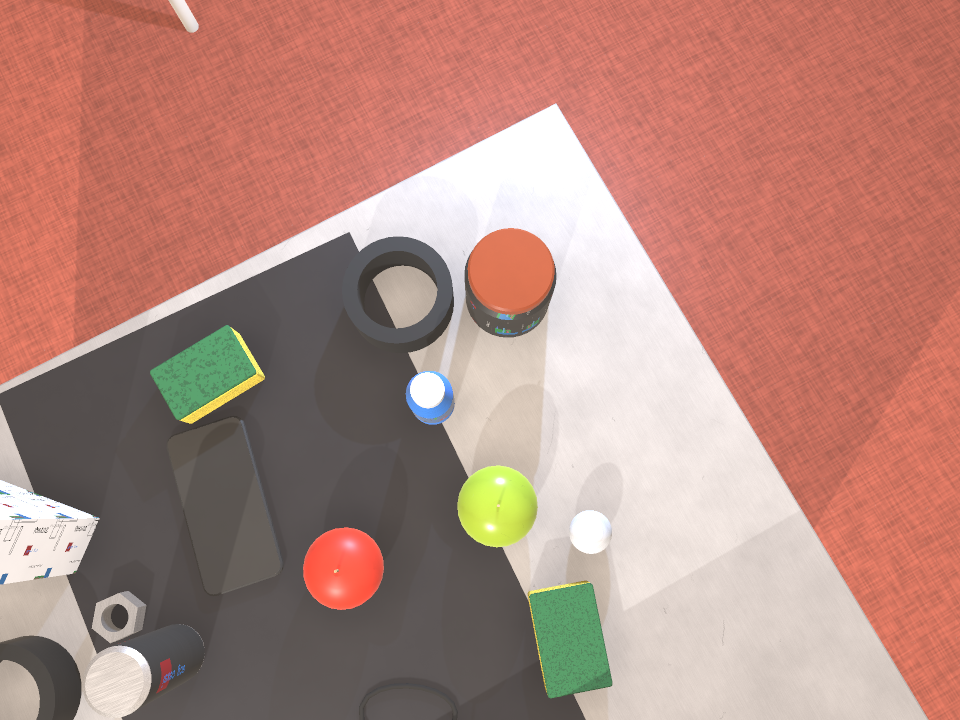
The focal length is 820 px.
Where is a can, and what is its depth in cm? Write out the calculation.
Position in the image: (142, 670)
Endpoints: (127, 641), (159, 696)
Apparent span = sqrt((159 - 127)**2 + (696 - 641)**2) = 64 px
True span ~ 5.2 cm
Depth = focal length * true span / apparent span = 820 * 5.2 / 64 = 66.6 cm
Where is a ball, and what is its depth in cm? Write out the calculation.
Position in the image: (590, 532)
Endpoints: (575, 516), (605, 547)
Apparent span = sqrt((605 - 575)**2 + (547 - 516)**2) = 43 px
True span ~ 3.8 cm
Depth = focal length * true span / apparent span = 820 * 3.8 / 43 = 72.5 cm
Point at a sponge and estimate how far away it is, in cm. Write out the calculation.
Position in the image: (569, 639)
Endpoints: (559, 585), (580, 692)
Apparent span = sqrt((580 - 559)**2 + (692 - 585)**2) = 109 px
True span ~ 9.3 cm
Depth = focal length * true span / apparent span = 820 * 9.3 / 109 = 70.0 cm
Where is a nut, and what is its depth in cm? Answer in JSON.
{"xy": [105, 620], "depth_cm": 75.5}
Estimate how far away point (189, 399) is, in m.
0.77
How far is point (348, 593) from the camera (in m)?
0.71
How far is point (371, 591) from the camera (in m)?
0.73
